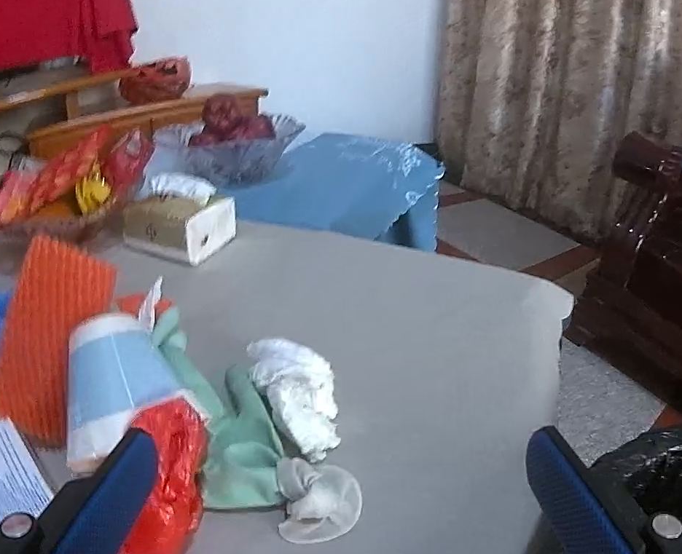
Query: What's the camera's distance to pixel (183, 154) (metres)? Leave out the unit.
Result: 0.64
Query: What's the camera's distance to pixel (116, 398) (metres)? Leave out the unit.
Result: 0.21
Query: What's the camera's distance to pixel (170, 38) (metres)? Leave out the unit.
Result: 1.55
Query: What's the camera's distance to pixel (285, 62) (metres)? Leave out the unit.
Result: 1.90
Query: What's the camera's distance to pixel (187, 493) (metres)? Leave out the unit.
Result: 0.20
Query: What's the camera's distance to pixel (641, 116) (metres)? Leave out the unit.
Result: 1.44
